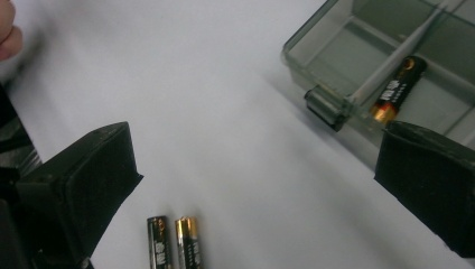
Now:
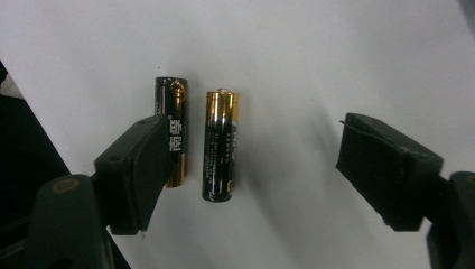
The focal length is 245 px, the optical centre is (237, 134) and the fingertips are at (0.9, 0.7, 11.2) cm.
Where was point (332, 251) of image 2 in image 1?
out of view
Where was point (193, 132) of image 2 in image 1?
[173, 249]
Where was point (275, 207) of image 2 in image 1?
out of view
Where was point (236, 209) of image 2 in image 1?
out of view
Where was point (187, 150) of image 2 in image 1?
[171, 262]
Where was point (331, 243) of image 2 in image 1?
out of view
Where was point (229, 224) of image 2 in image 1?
out of view
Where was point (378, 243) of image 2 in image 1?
out of view
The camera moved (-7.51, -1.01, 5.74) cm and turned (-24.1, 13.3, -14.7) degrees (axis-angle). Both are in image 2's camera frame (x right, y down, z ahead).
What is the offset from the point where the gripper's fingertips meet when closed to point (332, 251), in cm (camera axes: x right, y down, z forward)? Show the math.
In image 1: out of view, so can't triangulate
Estimated depth ≈ 12.3 cm
Right of the camera = (x − centre x) × depth / focal length = (332 − 237) × 12.3 / 245 = 4.8 cm
Down from the camera = (y − centre y) × depth / focal length = (251 − 134) × 12.3 / 245 = 5.9 cm
From the fingertips = (right, down, depth) − fingertips = (4.8, 5.9, 12.3) − (0.9, 0.7, 11.2) = (3.9, 5.2, 1.1) cm
Is that point where the fingertips would close? no
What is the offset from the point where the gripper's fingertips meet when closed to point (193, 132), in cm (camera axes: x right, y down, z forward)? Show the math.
In image 1: (173, 249)
Lens distortion: small
Without the rotation = (173, 249) rotated by (24.1, -13.3, 14.7) degrees = (101, 117)
Disparity in x = 101 − 193 = -92 px
Pixels from centre = 101 − 237 = -136 px
Depth = (focal length × move right − pixels from centre × move ahead) / disparity = (245 × (-7.51) − (-136) × 5.74) / (-92) = (-1839.95 − (-780.64)) / (-92) = -1059.31 / (-92) = 11.5 cm
Right of the camera = (x − centre x) × depth / focal length = (193 − 237) × 11.5 / 245 = -2.1 cm
Down from the camera = (y − centre y) × depth / focal length = (132 − 134) × 11.5 / 245 = -0.1 cm
From the fingertips = (right, down, depth) − fingertips = (-2.1, -0.1, 11.5) − (0.9, 0.7, 11.2) = (-3.0, -0.8, 0.3) cm
Is that point where the fingertips would close? maybe
